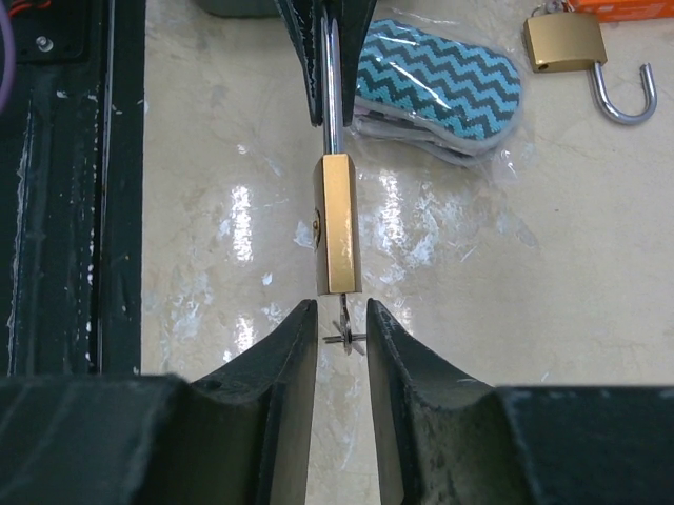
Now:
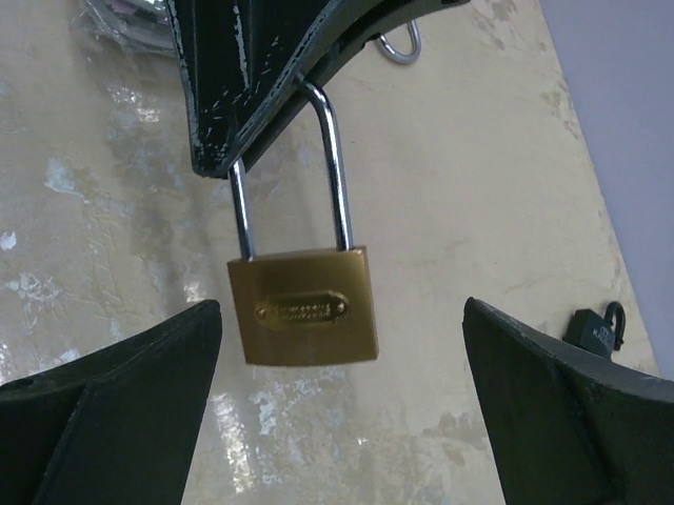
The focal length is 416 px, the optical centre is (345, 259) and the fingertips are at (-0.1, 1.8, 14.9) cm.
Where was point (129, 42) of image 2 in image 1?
[361, 136]
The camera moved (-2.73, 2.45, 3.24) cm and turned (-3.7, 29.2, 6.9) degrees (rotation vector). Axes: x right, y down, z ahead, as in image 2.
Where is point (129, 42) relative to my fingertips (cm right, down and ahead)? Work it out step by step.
In image 1: (361, 136)
Lens distortion: small
Without the rotation = (361, 136) rotated by (3.7, -29.2, -6.9) degrees = (111, 100)
Parallax in y = 100 - 42 = 58 px
Pixels from centre = 100 - 259 = -159 px
Depth = (focal length * move down - pixels from centre * move ahead) / parallax = (416 * 2.45 - (-159) * 3.24) / 58 = (1019.2 - (-515.16)) / 58 = 1534.36 / 58 = 26.5 cm
Right of the camera: about -14.0 cm
Down from the camera: about -14.0 cm
From the fingertips = (right, down, depth) - fingertips = (-14.0, -14.0, 26.5) - (-0.1, 1.8, 14.9) = (-13.9, -15.8, 11.6) cm
If I closed now, would that point be between the fingertips? no
